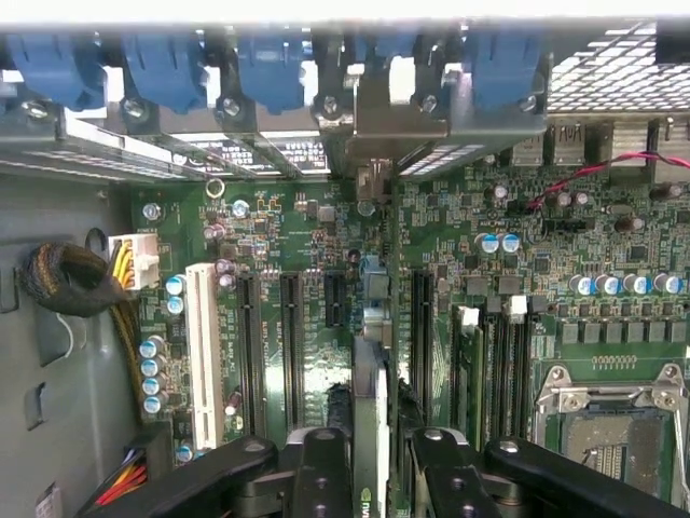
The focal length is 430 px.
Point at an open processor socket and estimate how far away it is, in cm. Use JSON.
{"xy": [609, 433], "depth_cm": 20.8}
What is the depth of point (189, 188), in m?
0.20
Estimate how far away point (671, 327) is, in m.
0.20
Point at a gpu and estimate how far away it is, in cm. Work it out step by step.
Location: (372, 405)
Opposite edges: (353, 426), (387, 426)
Size in pixels = 387 - 353 = 34 px
Physical size ≈ 1.1 cm
Distance from the camera = focal length · physical size / size in pixels = 430 · 1.1 / 34 = 13.9 cm
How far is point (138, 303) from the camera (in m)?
0.20
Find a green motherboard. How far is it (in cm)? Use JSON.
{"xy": [518, 292], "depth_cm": 19.6}
